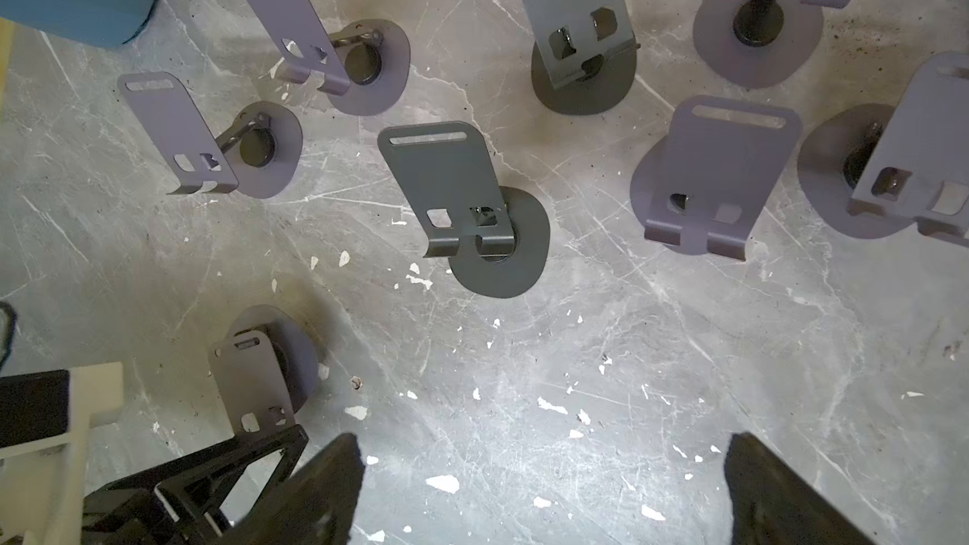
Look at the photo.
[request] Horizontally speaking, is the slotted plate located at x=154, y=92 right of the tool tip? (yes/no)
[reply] no
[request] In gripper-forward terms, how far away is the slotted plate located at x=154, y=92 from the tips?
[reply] 0.217 m
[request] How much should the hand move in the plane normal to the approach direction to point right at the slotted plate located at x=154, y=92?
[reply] left by 0.273 m, up by 0.056 m
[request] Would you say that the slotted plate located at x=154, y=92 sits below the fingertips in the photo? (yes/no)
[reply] no
